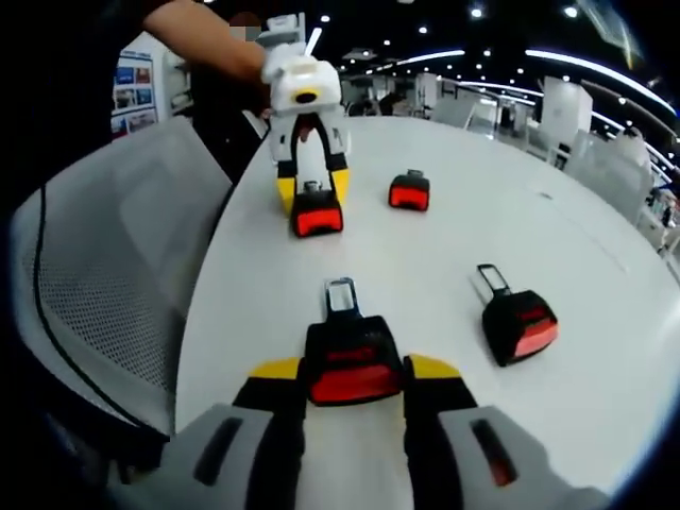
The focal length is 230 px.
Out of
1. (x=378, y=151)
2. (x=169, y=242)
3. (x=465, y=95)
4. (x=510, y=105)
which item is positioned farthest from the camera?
(x=465, y=95)

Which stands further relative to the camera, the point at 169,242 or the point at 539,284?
the point at 169,242

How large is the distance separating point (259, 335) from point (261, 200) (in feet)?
0.771

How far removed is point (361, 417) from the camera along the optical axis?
4.01 inches

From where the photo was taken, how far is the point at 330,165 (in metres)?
0.243

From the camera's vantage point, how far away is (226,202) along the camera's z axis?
14.47 inches

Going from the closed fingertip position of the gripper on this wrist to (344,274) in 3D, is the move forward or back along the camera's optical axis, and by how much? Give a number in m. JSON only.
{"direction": "forward", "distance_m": 0.062}

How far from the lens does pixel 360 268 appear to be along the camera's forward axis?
0.192 metres

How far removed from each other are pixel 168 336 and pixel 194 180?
0.260 meters

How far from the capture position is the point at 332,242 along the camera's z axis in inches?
8.74

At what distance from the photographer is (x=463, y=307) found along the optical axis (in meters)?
0.153

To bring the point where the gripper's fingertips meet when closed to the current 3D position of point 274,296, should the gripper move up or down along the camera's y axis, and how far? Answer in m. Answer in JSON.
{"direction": "up", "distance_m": 0.033}

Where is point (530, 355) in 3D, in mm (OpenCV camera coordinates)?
(125, 64, 105)

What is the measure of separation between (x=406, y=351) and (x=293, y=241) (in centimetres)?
15.5

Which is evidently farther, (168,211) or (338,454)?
(168,211)

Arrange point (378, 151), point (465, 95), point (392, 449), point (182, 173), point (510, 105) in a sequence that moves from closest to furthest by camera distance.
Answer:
1. point (392, 449)
2. point (182, 173)
3. point (378, 151)
4. point (510, 105)
5. point (465, 95)

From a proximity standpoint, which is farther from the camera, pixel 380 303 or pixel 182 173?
pixel 182 173

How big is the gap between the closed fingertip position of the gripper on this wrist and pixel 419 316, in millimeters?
58

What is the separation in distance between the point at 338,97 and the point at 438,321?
234 mm

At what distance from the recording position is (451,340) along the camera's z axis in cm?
13.4

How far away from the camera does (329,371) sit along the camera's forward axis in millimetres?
100

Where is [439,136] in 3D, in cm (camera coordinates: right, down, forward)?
(36.8, -50.3, 75.2)

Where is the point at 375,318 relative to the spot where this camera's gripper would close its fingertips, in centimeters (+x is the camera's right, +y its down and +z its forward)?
(1.2, -2.8, 0.4)

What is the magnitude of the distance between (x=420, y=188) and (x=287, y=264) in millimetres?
171

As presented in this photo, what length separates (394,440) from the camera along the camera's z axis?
0.090 metres

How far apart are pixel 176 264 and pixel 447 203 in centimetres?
34.8

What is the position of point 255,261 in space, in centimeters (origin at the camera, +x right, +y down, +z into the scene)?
(-9.0, 0.0, 20.6)
